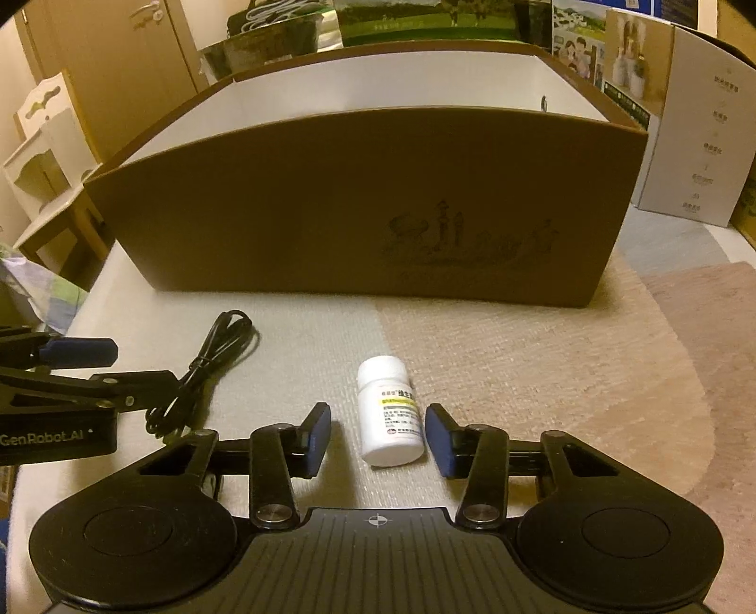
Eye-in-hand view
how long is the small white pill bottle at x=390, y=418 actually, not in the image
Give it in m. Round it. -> 0.05m
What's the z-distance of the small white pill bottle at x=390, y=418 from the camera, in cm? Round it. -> 15cm
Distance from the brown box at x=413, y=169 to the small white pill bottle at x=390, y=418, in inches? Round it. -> 4in
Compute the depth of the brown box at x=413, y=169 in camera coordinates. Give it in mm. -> 145mm
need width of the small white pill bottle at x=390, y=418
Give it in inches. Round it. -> 1in
